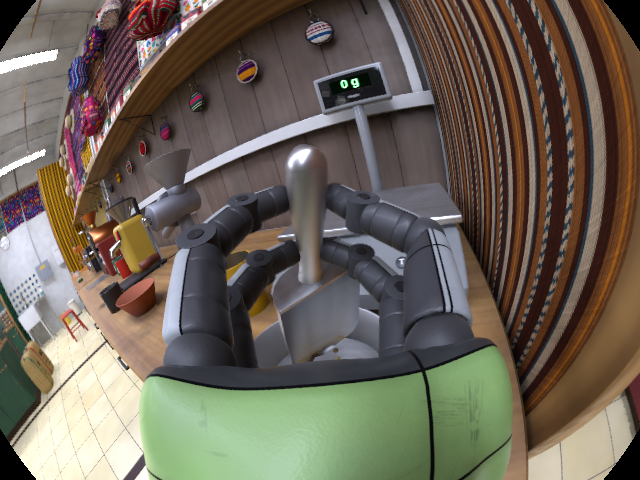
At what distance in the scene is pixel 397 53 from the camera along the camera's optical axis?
44.5 centimetres

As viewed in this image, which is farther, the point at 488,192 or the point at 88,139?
the point at 88,139

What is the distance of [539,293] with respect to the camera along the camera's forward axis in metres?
0.132

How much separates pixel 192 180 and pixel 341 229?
2.840 feet

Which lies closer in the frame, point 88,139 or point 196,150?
point 196,150

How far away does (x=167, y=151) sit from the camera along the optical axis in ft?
2.878

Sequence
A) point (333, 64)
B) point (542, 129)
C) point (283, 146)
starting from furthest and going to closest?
point (283, 146) > point (333, 64) > point (542, 129)

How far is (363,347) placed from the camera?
0.821ft

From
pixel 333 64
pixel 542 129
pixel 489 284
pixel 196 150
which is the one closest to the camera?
pixel 542 129

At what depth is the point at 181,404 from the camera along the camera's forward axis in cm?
2.4

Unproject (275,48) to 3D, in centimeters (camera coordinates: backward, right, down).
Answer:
(-53.3, -14.6, -62.6)

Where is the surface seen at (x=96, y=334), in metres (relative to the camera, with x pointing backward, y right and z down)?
(-1.912, -3.327, 1.407)

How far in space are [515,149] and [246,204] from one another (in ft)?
0.820

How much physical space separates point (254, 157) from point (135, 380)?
2.050m

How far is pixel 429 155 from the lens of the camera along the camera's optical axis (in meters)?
0.554

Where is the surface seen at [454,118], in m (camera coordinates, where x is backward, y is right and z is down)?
(-0.349, 0.272, -0.245)

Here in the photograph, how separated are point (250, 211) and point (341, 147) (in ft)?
1.975

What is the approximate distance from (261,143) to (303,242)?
2.184ft

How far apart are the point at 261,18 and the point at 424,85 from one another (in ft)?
1.856

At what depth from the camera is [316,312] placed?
200 mm

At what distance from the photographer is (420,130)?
0.531 meters

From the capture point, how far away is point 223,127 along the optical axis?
28.60 inches
